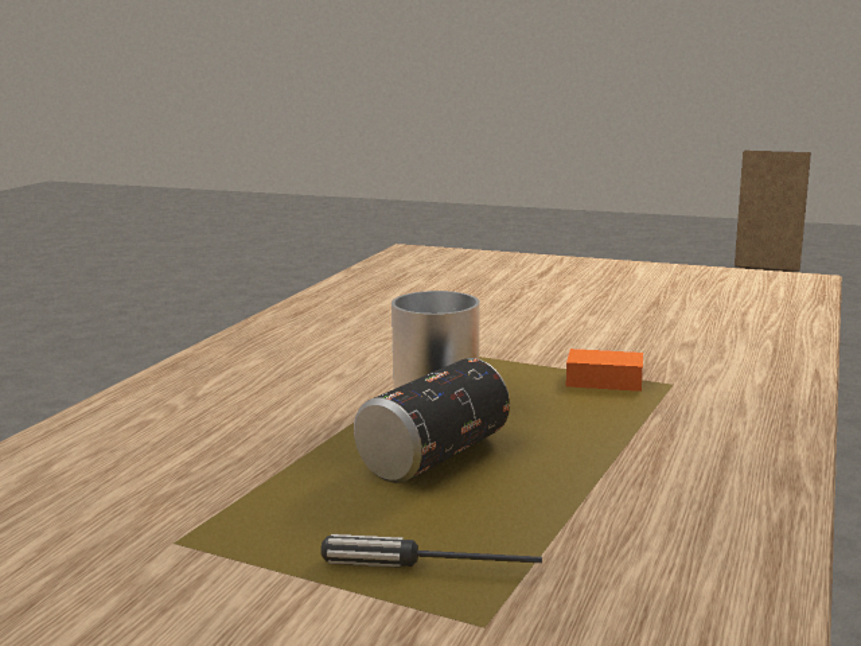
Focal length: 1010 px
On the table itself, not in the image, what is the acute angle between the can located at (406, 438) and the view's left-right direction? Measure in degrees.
approx. 52°
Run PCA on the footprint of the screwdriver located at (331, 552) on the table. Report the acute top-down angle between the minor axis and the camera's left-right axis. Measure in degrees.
approx. 82°
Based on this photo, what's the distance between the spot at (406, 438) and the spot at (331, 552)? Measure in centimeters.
approx. 12.1 cm
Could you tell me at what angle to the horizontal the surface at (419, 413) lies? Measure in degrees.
approx. 44°
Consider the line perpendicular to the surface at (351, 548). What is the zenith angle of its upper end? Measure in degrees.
approx. 53°
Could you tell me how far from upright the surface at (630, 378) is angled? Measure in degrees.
approx. 0°
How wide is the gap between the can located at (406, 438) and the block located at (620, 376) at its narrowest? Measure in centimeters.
approx. 13.7 cm
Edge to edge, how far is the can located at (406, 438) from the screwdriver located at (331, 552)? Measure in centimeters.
approx. 9.3 cm
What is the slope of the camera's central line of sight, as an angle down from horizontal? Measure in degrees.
approx. 17°
